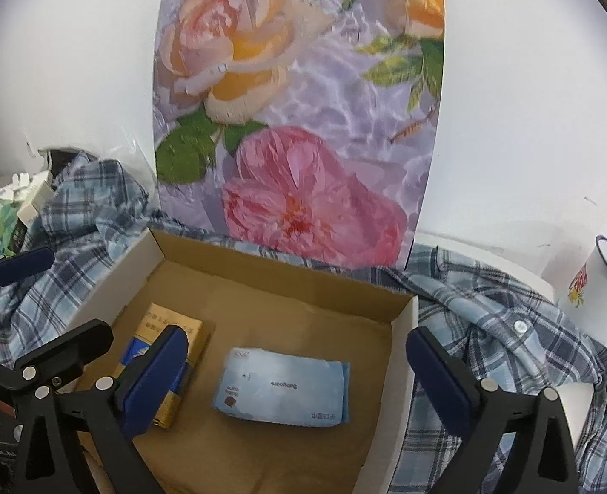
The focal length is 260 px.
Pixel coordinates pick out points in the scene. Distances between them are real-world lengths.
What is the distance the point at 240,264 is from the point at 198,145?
13.6 centimetres

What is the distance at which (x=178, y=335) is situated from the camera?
96mm

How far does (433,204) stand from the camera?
263 mm

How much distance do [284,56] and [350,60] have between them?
0.055 m

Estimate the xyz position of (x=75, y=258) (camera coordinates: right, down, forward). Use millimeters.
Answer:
(-265, 12, 219)

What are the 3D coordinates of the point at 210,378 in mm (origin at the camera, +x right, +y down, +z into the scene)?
(-65, 93, 160)

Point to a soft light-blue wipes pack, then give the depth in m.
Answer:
(283, 390), 0.133 m

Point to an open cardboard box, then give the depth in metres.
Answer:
[399,352], 0.154 metres

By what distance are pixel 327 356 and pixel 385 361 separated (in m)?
0.042

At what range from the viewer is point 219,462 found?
0.385 ft

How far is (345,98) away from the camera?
6.83 inches

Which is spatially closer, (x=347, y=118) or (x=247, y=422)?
(x=247, y=422)

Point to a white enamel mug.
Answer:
(602, 296)

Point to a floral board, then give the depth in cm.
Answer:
(296, 117), 19.4 cm

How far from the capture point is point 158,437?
0.123 metres

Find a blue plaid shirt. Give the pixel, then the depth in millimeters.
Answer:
(488, 317), 148 millimeters

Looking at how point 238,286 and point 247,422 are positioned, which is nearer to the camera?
point 247,422

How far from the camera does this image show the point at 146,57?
0.233 m

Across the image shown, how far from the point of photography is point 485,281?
0.622 feet

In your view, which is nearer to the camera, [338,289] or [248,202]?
[338,289]

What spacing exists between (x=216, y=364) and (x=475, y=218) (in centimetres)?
29.8

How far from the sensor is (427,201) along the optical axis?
0.263 meters
